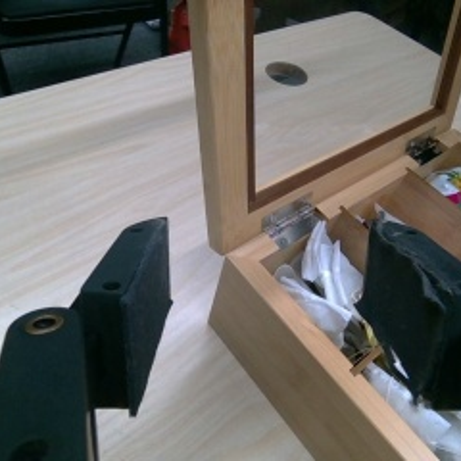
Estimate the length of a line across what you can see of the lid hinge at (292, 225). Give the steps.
True size ~ 2.0 cm
Edge pixels: (283, 207), (299, 240)
Apparent size = sqrt((299 - 283)**2 + (240 - 207)**2) = 37 px
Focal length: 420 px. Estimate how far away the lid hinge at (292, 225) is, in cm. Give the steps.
Distance from the camera = focal length * true size / apparent size = 420 * 2.0 / 37 = 22.7 cm
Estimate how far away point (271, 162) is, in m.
0.22
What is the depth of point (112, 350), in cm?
7.3
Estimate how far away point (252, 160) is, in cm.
19.4
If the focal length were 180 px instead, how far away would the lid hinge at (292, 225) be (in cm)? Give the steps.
Distance from the camera = focal length * true size / apparent size = 180 * 2.0 / 37 = 9.7 cm
